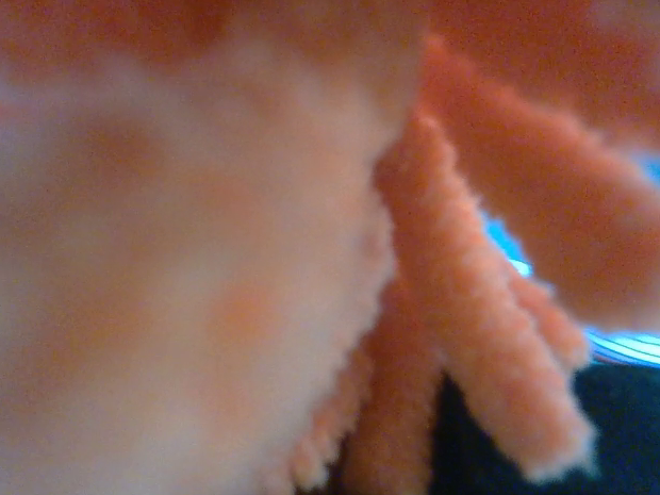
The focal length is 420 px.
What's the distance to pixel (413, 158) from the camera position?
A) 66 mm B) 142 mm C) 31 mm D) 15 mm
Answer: A) 66 mm
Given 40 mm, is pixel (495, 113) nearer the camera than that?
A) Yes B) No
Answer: B) No
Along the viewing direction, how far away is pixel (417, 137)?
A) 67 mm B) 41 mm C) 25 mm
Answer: A) 67 mm
